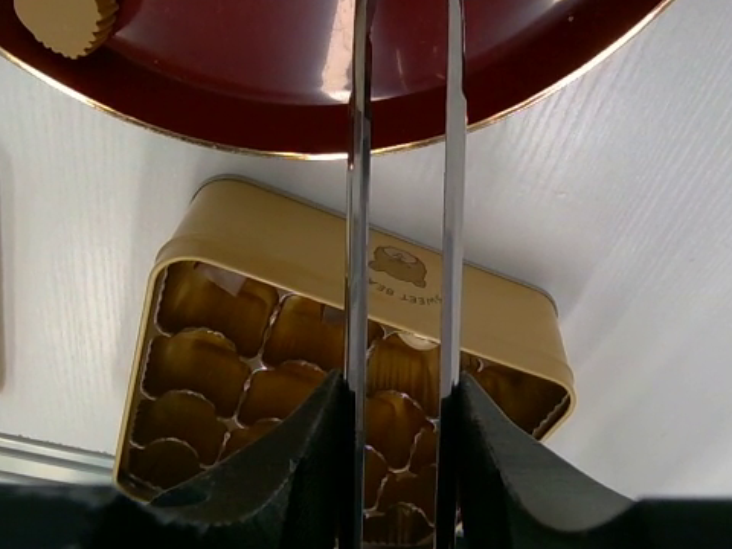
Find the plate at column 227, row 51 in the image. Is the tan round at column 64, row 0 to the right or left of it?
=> Left.
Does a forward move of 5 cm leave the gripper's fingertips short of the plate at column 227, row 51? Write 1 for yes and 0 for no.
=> 1
